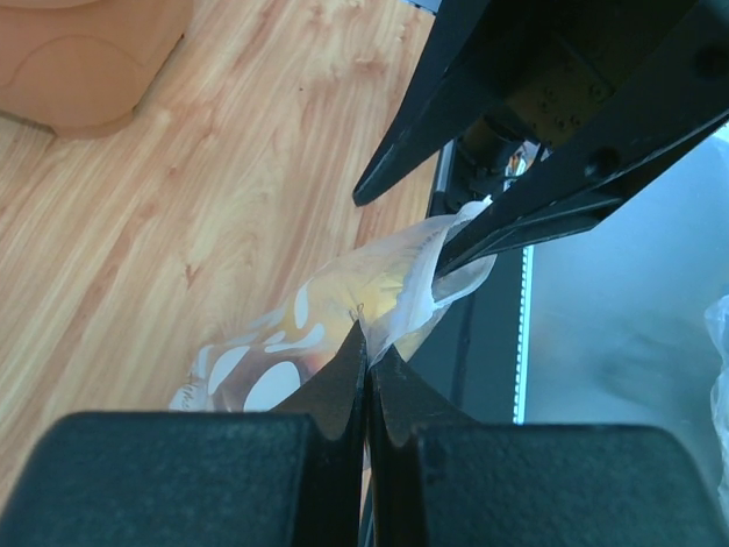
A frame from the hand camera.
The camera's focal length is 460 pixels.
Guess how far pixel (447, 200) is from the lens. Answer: Roughly 51.6 centimeters
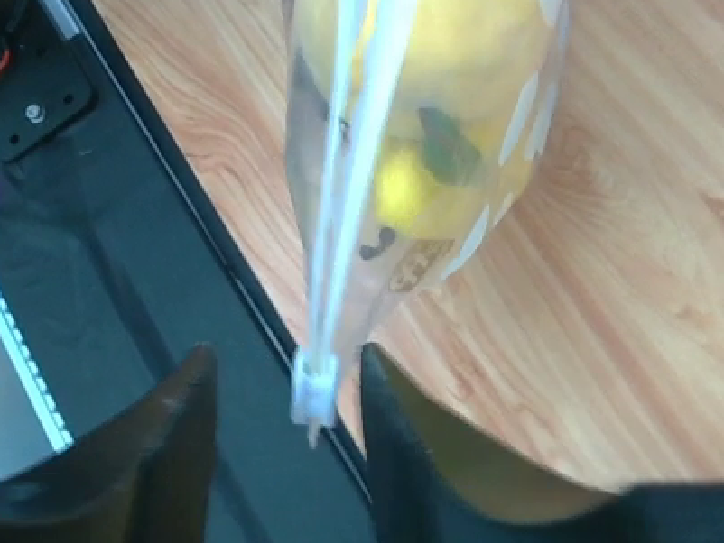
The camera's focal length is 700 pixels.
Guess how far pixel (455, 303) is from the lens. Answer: Roughly 34.4 centimeters
